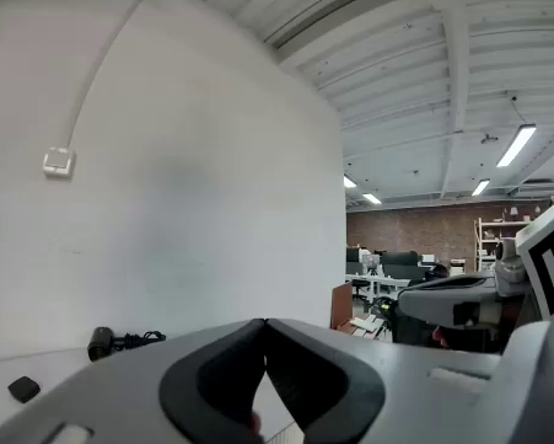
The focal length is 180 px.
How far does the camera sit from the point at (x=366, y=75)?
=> Estimated at 1.41m.
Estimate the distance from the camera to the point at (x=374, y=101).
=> 1.73m, roughly.
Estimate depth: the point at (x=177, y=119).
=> 0.64m from the camera.
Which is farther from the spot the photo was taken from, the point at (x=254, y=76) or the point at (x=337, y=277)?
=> The farther one is the point at (x=337, y=277).
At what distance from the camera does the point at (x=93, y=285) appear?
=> The depth is 0.40m.
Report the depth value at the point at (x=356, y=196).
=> 5.04m.
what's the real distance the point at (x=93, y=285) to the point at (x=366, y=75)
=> Looks like 2.34m.
